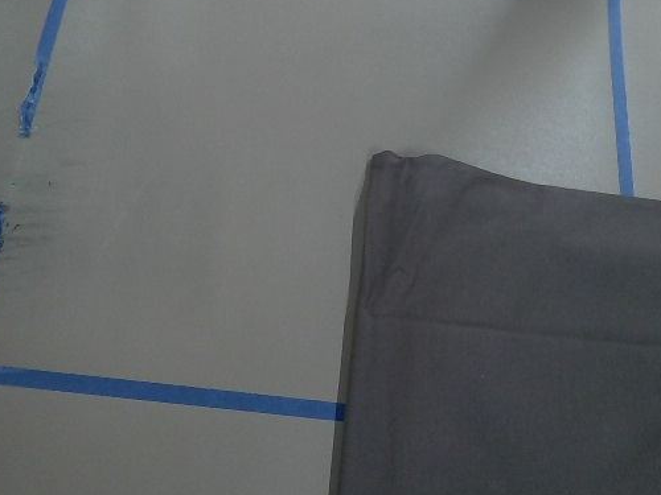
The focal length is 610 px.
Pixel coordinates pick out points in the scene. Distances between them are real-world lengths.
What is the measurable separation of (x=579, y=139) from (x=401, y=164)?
5.13 inches

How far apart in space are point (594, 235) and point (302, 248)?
19.3cm

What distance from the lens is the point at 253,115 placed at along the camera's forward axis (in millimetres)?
405

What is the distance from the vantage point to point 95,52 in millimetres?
405

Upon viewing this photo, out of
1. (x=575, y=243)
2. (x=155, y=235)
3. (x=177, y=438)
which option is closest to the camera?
(x=177, y=438)

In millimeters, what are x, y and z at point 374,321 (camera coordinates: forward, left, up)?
(369, -26, -44)

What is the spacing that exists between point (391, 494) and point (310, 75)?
0.270 m

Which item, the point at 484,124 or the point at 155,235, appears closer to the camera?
the point at 155,235

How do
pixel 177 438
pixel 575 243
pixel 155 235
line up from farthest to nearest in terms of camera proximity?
pixel 575 243, pixel 155 235, pixel 177 438

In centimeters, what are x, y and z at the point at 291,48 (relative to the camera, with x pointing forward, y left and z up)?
(42.4, 2.7, 13.8)

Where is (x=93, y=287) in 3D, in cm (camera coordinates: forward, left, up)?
(35.8, 13.9, -2.3)

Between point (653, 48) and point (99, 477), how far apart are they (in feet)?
1.557

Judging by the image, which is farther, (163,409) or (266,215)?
(266,215)

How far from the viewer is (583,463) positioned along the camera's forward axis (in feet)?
1.179

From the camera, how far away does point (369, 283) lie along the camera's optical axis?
376 millimetres

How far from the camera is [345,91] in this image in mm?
419

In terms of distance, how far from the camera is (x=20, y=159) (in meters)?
0.377

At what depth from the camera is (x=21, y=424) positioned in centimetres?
33.1

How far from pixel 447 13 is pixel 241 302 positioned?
0.854 ft

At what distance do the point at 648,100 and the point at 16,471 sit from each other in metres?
0.471

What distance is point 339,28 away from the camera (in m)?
0.433

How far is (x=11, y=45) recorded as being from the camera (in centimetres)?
39.9
